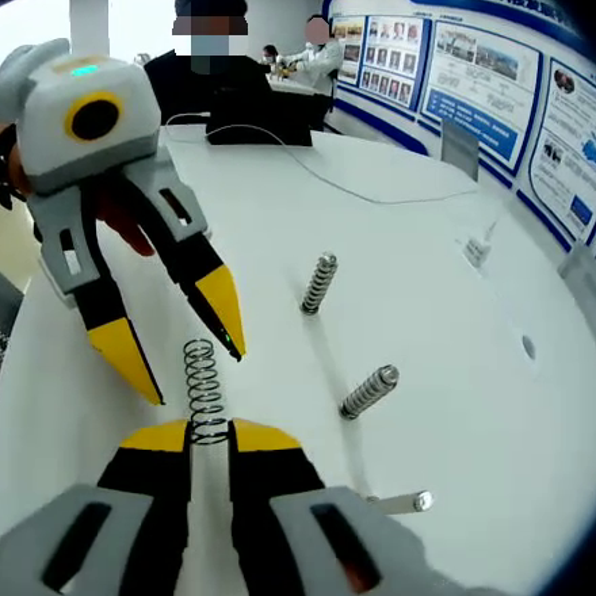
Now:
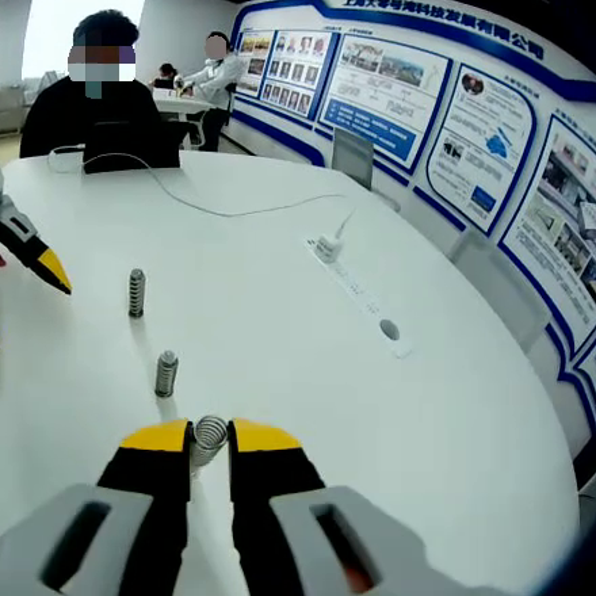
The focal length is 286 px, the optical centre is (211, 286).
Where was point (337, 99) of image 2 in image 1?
[438, 90]
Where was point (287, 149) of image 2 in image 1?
[391, 141]
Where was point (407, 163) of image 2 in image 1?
[510, 163]
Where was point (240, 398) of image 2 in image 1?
[422, 420]
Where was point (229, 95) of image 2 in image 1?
[332, 81]
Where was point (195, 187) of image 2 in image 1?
[335, 169]
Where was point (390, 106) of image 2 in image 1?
[491, 100]
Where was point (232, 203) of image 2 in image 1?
[377, 190]
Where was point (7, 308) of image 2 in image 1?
[135, 289]
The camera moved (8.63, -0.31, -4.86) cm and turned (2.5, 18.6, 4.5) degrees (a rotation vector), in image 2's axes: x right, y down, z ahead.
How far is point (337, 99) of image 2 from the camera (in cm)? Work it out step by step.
In image 1: (438, 90)
Lens distortion: too large to triangulate
Estimated depth: about 203.8 cm
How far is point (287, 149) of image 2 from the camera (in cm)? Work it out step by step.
In image 1: (391, 141)
Lens distortion: too large to triangulate
Estimated depth: about 285.4 cm
